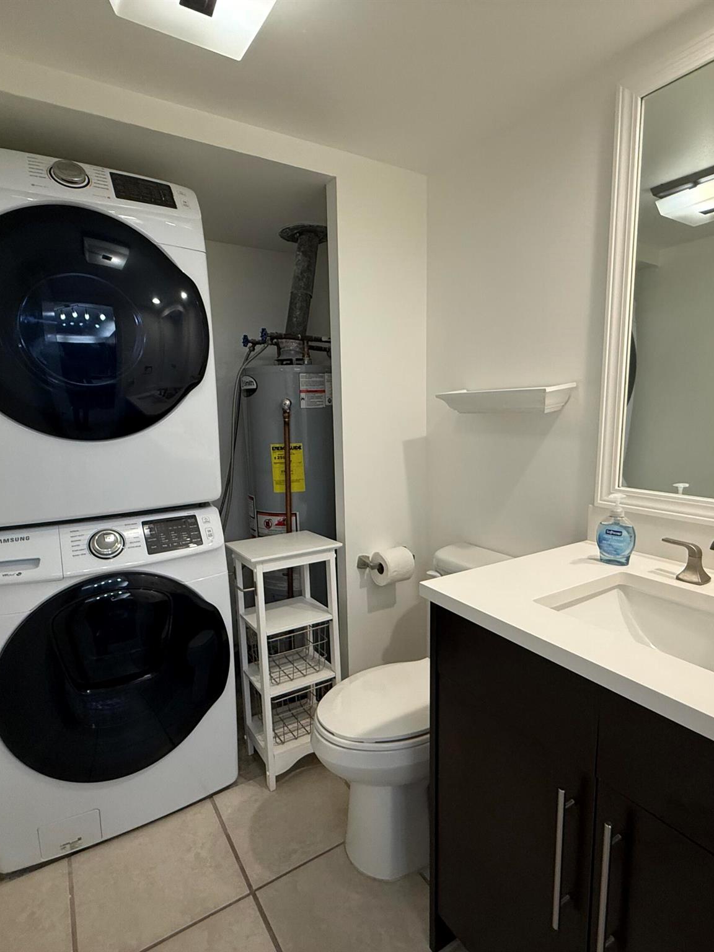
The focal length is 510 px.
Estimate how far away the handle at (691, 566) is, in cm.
112.1
